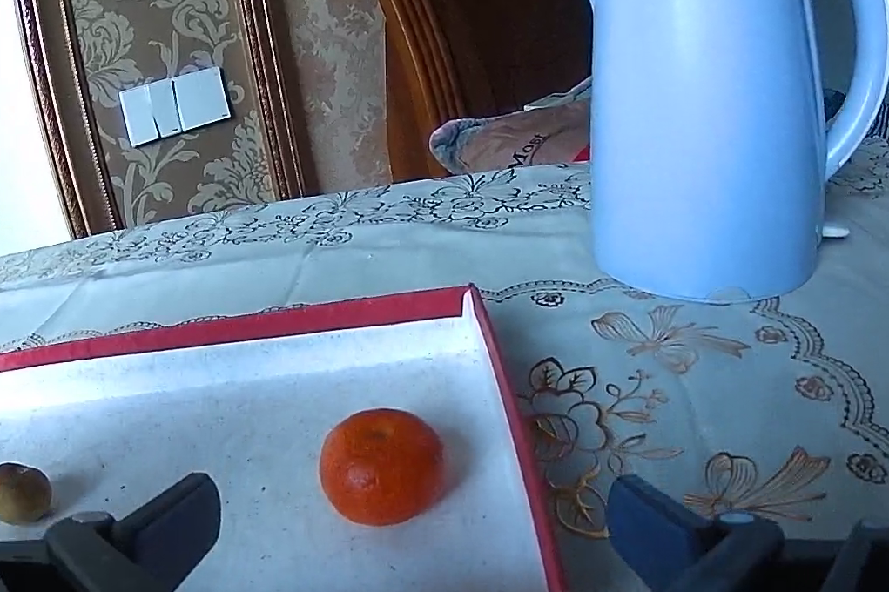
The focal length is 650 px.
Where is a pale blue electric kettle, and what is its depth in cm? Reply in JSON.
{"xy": [716, 155], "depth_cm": 30.8}
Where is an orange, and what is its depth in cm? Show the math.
Pixel: (381, 473)
Opposite edges: (319, 467), (444, 467)
Size in pixels = 444 − 319 = 125 px
Actual size ≈ 4.3 cm
Depth = focal length × actual size ÷ size in pixels = 650 × 4.3 ÷ 125 = 22.4 cm
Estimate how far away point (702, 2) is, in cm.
27.9
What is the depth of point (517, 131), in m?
1.082
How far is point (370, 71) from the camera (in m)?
1.207
